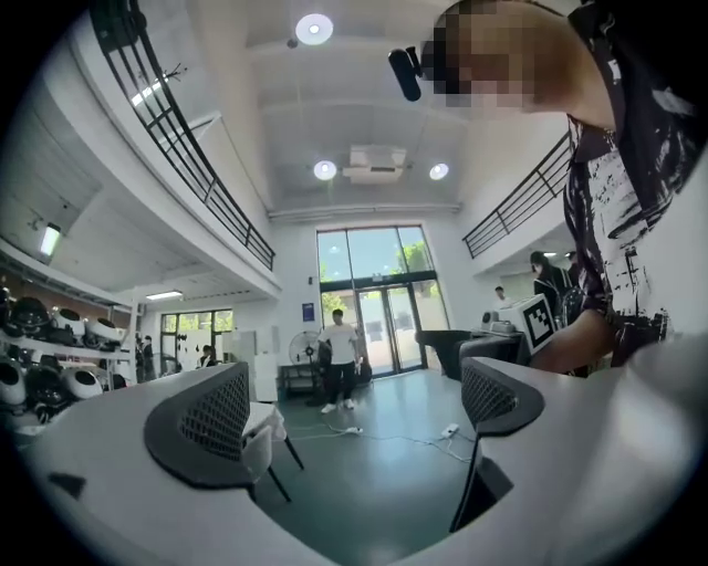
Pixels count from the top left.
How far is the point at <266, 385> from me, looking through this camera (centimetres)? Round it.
about 309 centimetres
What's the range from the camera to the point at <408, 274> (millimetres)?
about 5213 millimetres
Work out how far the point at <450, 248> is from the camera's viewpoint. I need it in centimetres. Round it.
about 543 centimetres
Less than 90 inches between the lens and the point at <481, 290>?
nope
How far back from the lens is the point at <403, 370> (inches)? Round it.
about 173 inches
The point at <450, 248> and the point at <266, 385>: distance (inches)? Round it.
about 266 inches
